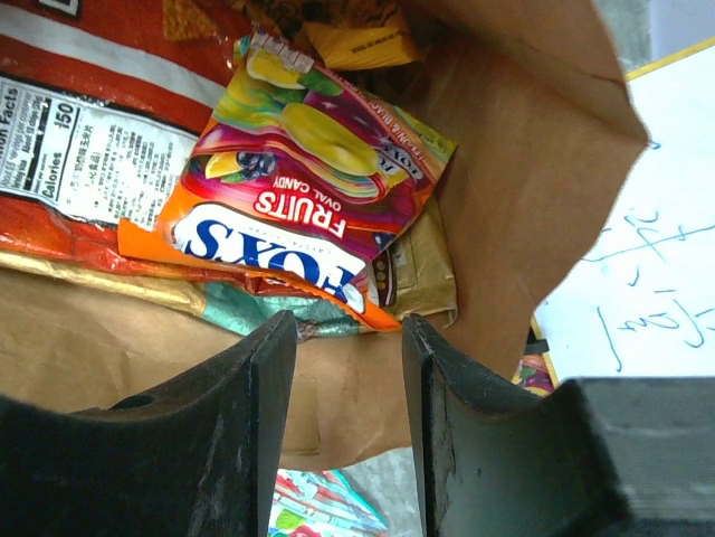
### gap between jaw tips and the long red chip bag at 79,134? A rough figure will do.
0.15 meters

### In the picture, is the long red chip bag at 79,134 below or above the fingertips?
above

